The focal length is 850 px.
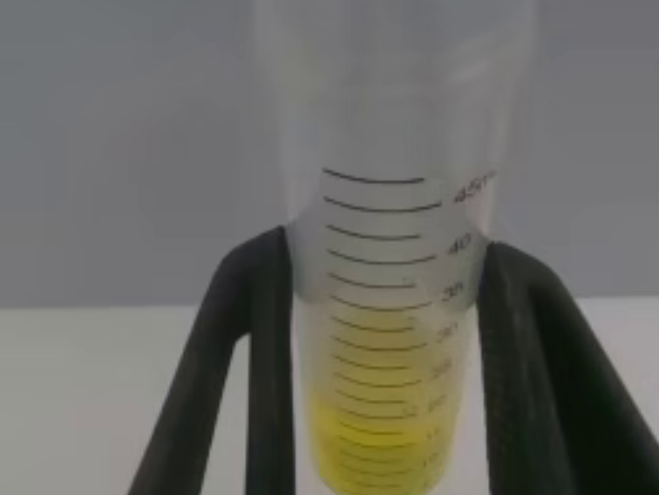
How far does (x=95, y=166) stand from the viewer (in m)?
0.392

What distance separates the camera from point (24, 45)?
35.3cm

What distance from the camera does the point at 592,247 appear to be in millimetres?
406

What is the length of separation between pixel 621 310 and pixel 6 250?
1.011ft

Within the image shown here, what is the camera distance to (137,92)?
0.365 metres

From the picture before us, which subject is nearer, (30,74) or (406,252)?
(406,252)

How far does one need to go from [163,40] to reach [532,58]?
0.484 ft

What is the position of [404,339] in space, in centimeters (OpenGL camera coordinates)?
(1.1, -1.3, -12.2)

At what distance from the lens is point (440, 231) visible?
11.1 cm

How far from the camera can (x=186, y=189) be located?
1.307 ft

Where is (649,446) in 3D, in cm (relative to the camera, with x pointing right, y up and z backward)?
(3.3, -2.0, -8.6)

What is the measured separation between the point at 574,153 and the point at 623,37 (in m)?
0.055

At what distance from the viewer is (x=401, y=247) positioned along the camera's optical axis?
0.367 ft

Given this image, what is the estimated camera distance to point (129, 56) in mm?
354

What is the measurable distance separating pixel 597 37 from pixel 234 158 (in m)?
0.160

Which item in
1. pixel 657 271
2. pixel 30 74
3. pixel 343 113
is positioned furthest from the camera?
pixel 657 271

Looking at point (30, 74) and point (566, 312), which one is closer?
point (566, 312)

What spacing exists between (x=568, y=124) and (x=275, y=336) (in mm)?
285

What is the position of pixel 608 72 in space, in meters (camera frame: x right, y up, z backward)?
(0.111, 0.069, -0.346)

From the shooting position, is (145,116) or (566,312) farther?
(145,116)

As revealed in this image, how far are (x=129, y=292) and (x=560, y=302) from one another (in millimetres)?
361

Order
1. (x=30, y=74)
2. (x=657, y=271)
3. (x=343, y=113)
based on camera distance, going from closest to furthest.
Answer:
(x=343, y=113) → (x=30, y=74) → (x=657, y=271)

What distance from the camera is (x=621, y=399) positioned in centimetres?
9.1
